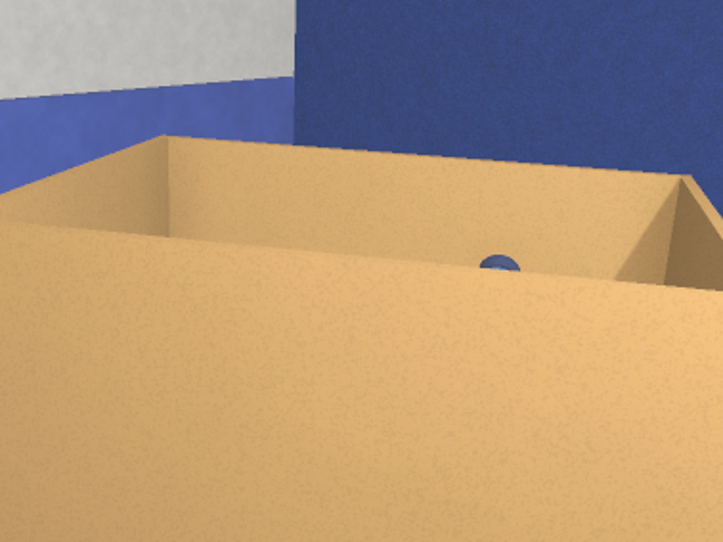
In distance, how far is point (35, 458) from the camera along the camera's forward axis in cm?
50.4

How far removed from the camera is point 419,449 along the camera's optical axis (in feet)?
1.507

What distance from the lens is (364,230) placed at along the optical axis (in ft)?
2.429

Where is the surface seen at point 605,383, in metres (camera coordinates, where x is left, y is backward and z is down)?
(-0.110, -0.433, 0.051)

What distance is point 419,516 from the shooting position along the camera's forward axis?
18.47 inches

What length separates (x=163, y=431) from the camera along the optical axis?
0.484 m

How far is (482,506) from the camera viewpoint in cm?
46.1

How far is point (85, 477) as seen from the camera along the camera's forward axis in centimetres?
50.1

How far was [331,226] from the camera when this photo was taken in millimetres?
745

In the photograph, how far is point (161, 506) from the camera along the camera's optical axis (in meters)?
0.497

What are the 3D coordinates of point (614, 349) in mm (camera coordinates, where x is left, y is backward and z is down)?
(-112, -428, 35)

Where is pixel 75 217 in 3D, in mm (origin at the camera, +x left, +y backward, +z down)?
(183, -609, -34)
